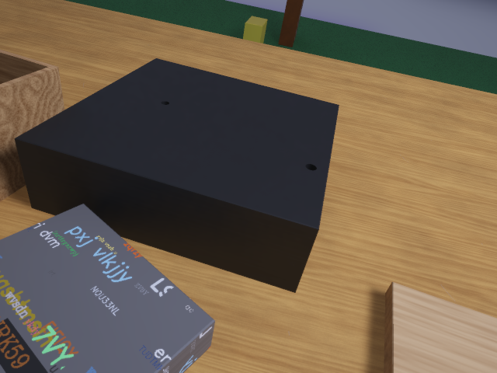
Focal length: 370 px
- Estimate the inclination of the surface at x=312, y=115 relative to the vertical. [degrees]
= 90
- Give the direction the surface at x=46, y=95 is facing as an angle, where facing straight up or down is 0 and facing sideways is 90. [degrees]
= 90
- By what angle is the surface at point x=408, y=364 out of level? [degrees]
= 0
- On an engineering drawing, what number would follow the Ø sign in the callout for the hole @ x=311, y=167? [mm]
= 7
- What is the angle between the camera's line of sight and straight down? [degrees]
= 54
